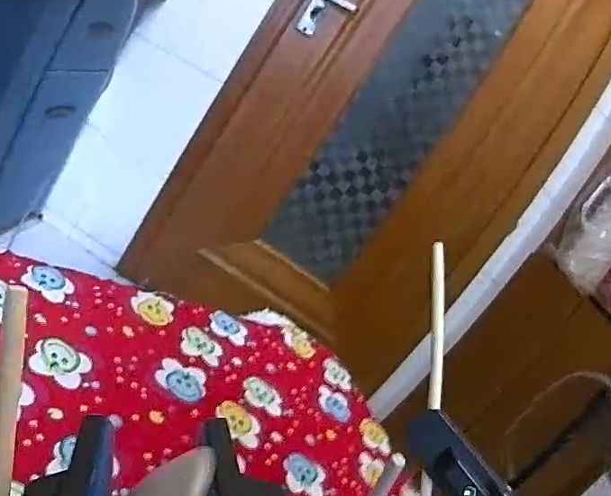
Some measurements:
In this picture, how far from the camera is the point at <136, 140>, in centimetres? Reply in plain English.
The point at <136, 140> sits 148 centimetres from the camera.
From the camera's point of view, is the point at <356, 484> or the point at <406, 266> farther away? Reply in plain English.
For the point at <406, 266> versus the point at <356, 484>, the deeper object is the point at <406, 266>.
How far are the point at <558, 274> and the point at <136, 140> from each other, in centimetres? Reply in plain English.
The segment joining the point at <558, 274> and the point at <136, 140> has a length of 116 centimetres.
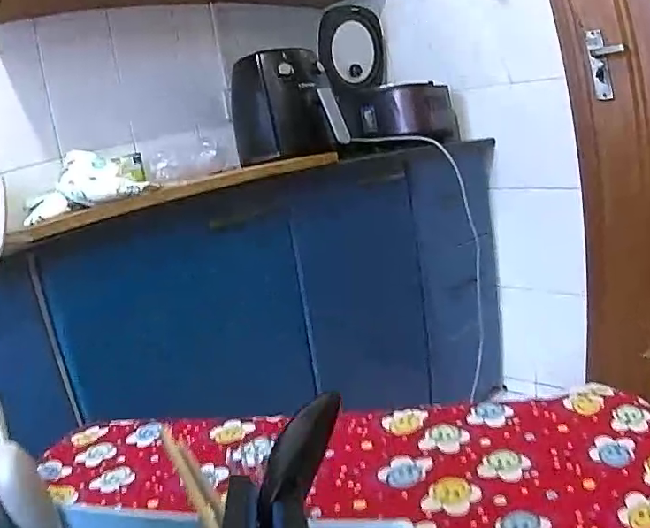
In this picture, how far from the camera is the point at <430, 520>, in centimetres? Reply in plain English.
The point at <430, 520> sits 31 centimetres from the camera.
From the camera's point of view, is the point at <325, 284> or the point at <215, 77> farther away? Reply in plain English.
For the point at <215, 77> versus the point at <325, 284>, the deeper object is the point at <215, 77>.
How far are the point at <430, 520> and the point at <476, 11> from each other, in centimetres? Reply in plain English.
The segment joining the point at <430, 520> and the point at <476, 11> has a length of 144 centimetres.
